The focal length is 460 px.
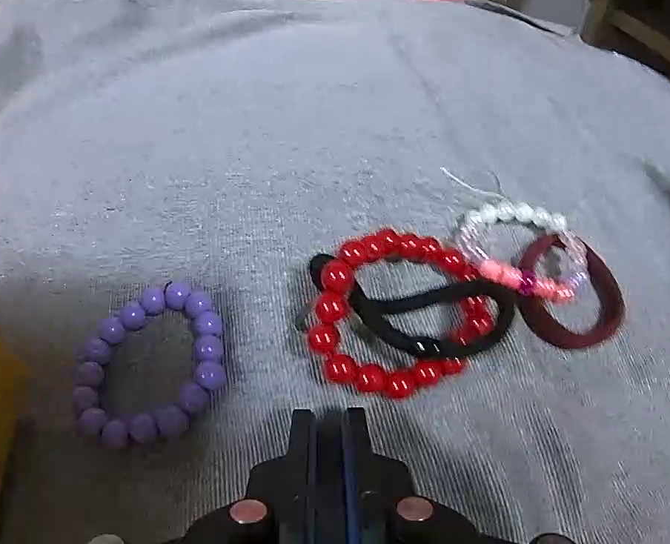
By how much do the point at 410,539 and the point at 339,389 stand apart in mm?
66

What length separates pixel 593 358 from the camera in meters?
0.14

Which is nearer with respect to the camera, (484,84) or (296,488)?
(296,488)

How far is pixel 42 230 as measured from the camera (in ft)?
0.56

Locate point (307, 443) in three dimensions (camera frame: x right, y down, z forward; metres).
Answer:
(-0.006, 0.040, 0.100)

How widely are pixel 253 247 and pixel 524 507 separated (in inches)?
5.00

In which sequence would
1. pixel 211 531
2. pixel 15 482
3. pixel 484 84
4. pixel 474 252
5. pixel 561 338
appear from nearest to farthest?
1. pixel 211 531
2. pixel 15 482
3. pixel 561 338
4. pixel 474 252
5. pixel 484 84

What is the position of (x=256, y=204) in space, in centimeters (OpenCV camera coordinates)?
(-3.2, -2.7, 18.3)

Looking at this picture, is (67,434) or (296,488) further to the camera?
(67,434)

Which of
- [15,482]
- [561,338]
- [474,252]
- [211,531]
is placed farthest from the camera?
[474,252]

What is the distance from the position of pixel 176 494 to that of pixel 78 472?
0.103 ft

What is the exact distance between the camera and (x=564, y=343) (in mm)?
144

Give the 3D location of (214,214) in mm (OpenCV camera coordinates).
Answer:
(-48, -24, 179)

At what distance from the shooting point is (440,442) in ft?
0.40

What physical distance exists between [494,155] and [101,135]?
211 millimetres

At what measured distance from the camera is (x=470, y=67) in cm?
32.1

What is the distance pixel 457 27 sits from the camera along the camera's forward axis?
0.41 m

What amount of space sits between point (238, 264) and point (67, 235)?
3.15 inches

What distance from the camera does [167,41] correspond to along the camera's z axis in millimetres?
319

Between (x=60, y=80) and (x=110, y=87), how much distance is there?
0.06 m

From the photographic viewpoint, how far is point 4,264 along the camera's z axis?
0.16m

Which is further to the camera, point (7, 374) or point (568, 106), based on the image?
point (568, 106)

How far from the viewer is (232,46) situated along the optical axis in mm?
319
